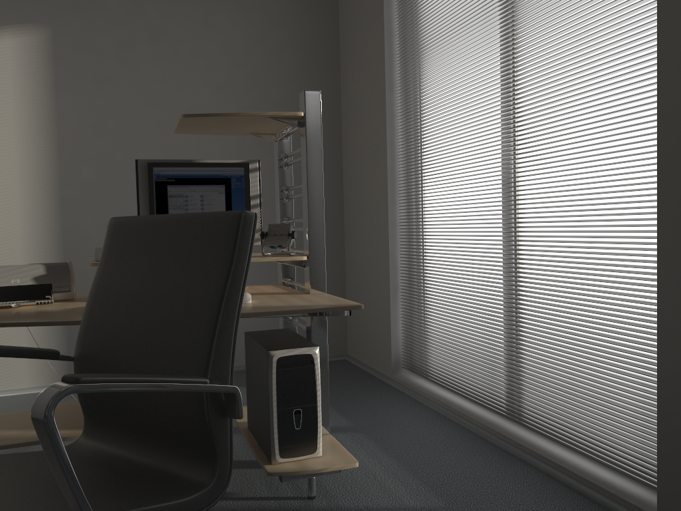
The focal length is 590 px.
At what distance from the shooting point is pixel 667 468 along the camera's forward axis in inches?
72.7

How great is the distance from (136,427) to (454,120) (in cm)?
233

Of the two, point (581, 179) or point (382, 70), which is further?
point (382, 70)

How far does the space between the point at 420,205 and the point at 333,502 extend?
201 centimetres

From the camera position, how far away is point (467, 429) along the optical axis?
9.45 feet

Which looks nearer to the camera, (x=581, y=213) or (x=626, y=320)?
(x=626, y=320)

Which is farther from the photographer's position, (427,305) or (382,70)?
(382,70)

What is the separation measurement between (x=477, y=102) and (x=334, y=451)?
6.19 feet

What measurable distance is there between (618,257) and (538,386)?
65 centimetres

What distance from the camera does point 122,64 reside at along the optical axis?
12.8 ft

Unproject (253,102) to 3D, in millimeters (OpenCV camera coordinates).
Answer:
(-618, -1087, 4201)

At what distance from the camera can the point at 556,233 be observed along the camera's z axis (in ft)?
8.35

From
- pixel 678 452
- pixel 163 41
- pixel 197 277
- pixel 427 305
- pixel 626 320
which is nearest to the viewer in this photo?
pixel 197 277

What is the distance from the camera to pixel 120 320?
137 centimetres

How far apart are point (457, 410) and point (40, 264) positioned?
207 centimetres

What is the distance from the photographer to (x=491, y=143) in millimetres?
2810

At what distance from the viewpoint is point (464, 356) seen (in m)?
3.09

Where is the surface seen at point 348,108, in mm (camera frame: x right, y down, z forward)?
(60, -1071, 4286)

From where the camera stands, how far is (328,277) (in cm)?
445

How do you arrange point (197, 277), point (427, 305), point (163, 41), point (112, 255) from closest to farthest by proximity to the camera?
point (197, 277), point (112, 255), point (427, 305), point (163, 41)

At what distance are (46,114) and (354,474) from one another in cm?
296

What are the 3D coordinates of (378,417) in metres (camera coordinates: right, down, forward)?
(0.20, 0.85, 3.10)

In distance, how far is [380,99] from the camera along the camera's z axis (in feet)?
12.4
